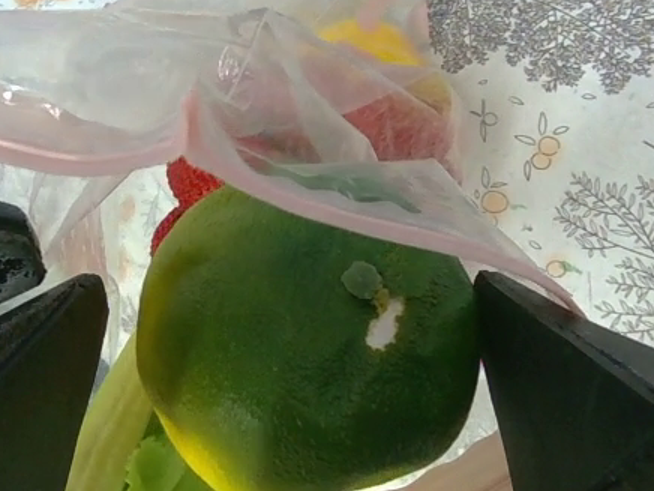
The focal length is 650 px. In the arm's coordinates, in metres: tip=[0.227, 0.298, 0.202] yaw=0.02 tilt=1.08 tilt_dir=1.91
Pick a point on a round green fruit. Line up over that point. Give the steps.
Round green fruit: at (278, 415)
Spot straight below the gripper: (287, 289)
Gap right in the image ≈ 0.017 m
Gap up in the image ≈ -0.022 m
Image right, in the arm's axes = (cos(yaw), sin(yaw)) = (cos(0.02), sin(0.02)) = (1.000, 0.020)
Image up, in the arm's axes = (-sin(yaw), cos(yaw)) = (-0.020, 1.000)
Move = gap right × image right + gap up × image up = 0.017 × (1.000, 0.020) + (-0.022) × (-0.020, 1.000) = (0.017, -0.022) m
Goal = tip + move = (0.227, 0.298) + (0.017, -0.022) = (0.244, 0.276) m
Distance to move = √(0.017² + (-0.022)²) = 0.028 m
Already lined up (within 0.02 m)? 0.028 ≥ 0.02, so no
